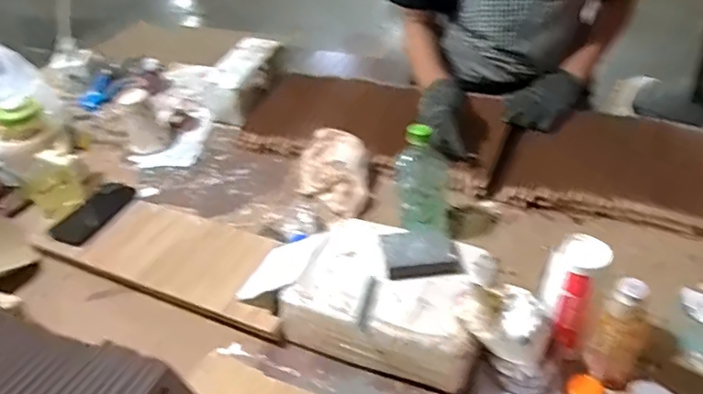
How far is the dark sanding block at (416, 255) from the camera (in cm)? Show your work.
Edge pixels: (383, 256), (457, 249)
Physical size: about 10.4 cm
Size in the image = sqrt((457 - 383)^2 + (256 - 249)^2) = 74 px
Focal length: about 600 px
Distance from the camera = focal length * physical size / size in the image = 600 * 10.4 / 74 = 84.3 cm
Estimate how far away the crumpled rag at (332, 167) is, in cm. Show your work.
Edge pixels: (334, 128), (334, 214)
Physical size: about 16.7 cm
Size in the image = 214 - 128 = 86 px
Distance from the camera = focal length * physical size / size in the image = 600 * 16.7 / 86 = 116.5 cm
